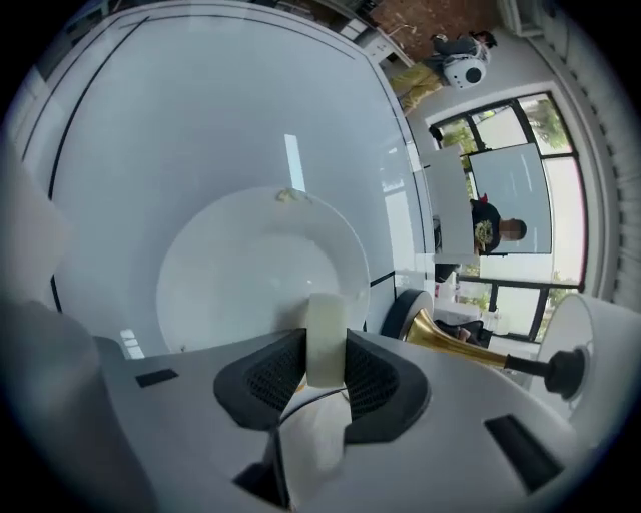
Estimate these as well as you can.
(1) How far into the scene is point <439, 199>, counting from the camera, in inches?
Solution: Its depth is about 15in.
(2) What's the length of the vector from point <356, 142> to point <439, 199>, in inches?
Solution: Roughly 16in.
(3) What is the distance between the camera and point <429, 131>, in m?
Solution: About 1.69m from the camera.
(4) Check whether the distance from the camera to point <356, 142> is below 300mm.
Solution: yes
